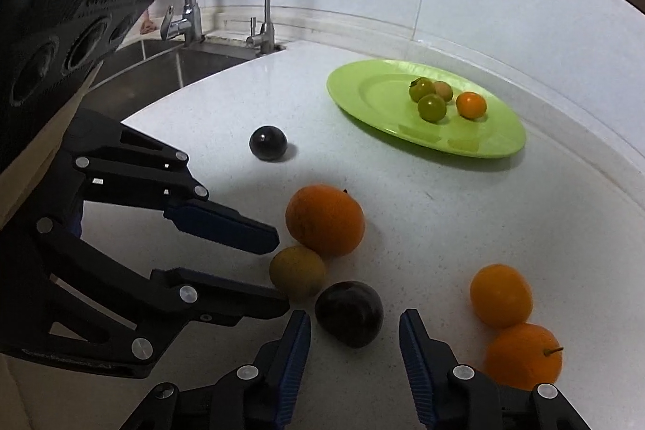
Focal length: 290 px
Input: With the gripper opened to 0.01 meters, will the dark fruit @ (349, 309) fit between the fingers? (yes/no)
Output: no
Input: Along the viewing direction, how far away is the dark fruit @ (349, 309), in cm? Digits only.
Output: 11.3
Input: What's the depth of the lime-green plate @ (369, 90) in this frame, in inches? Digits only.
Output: 11.4
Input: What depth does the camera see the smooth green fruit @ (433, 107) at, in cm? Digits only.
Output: 24.9
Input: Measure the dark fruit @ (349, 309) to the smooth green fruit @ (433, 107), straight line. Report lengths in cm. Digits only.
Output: 21.9
